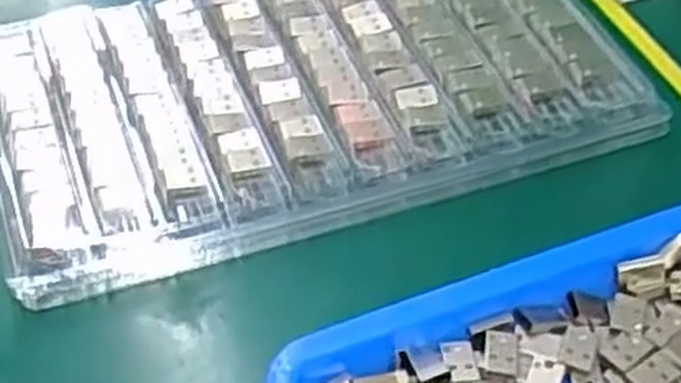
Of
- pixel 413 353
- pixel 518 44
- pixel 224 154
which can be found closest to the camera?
pixel 413 353

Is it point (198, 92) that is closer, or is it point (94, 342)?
point (94, 342)

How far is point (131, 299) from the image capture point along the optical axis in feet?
1.293

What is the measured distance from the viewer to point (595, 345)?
372 mm

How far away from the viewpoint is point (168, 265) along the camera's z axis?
399mm

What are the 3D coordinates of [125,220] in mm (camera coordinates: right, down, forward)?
(-88, 12, 395)

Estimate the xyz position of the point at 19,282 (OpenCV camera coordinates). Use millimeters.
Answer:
(-127, 36, 374)

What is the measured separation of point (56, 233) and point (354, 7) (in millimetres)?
190

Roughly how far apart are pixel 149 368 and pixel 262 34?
0.181m

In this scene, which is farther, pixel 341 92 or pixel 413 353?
pixel 341 92

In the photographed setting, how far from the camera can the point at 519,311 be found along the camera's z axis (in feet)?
1.234

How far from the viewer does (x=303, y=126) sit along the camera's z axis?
432 mm

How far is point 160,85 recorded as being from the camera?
451mm

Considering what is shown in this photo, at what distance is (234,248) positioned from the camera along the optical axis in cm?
40.6

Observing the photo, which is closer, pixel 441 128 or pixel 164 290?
pixel 164 290

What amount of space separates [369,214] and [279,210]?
4.0 centimetres

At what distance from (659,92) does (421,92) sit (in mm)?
108

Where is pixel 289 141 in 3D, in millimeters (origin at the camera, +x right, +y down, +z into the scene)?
(-23, -22, 427)

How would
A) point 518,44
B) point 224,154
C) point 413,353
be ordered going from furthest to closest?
point 518,44 → point 224,154 → point 413,353

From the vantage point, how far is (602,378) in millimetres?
365

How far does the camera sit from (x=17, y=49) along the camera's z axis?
1.491 ft

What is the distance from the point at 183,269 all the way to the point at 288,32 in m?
0.137

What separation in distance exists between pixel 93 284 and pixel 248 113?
0.107 m
